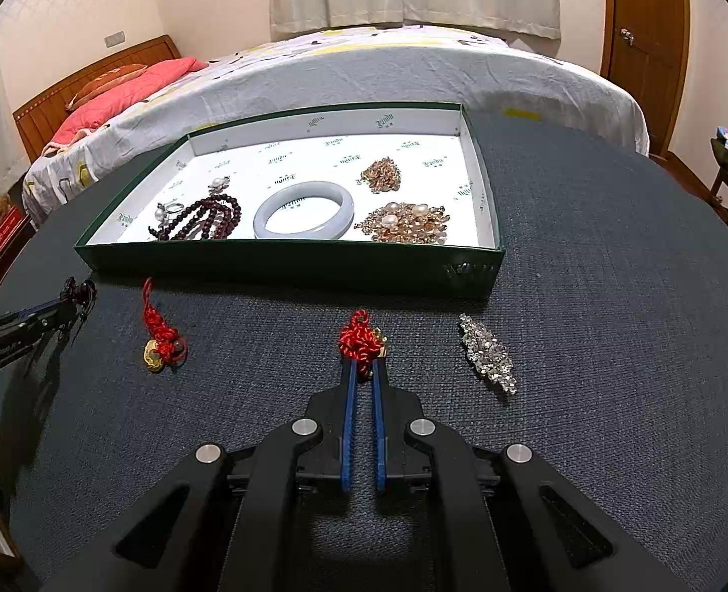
Comparing point (152, 171) and point (514, 268), the smaller distance from the camera belongs to point (514, 268).
Looking through the camera, point (404, 280) is about 6 inches away.
The depth of point (617, 348) is 5 inches.
